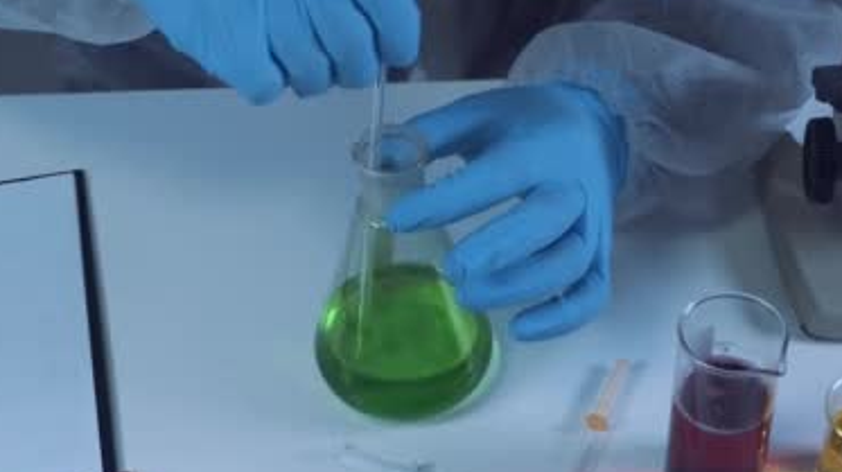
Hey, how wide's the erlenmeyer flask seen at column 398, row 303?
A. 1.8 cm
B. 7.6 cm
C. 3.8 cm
B. 7.6 cm
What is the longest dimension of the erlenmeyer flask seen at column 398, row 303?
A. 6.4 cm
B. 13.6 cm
B. 13.6 cm
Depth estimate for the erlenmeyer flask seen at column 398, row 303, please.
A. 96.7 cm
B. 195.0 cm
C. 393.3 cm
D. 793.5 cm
A. 96.7 cm
